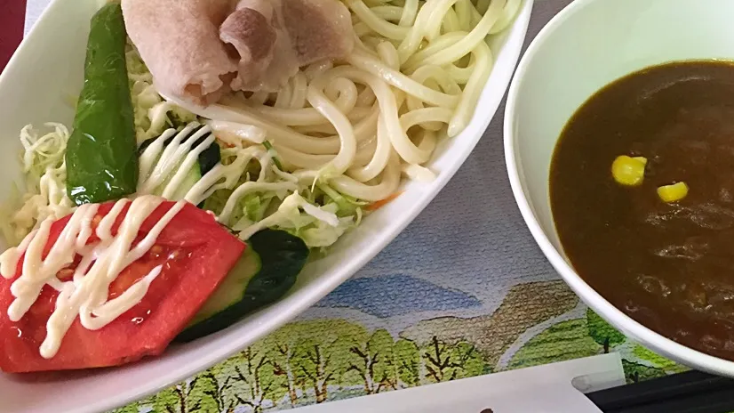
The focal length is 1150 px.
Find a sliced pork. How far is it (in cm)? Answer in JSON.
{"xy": [227, 22], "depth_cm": 37.1}
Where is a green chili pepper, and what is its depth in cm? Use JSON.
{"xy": [104, 118], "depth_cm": 37.0}
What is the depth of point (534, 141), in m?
0.356
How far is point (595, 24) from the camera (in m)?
0.373
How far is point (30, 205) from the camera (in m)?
0.364
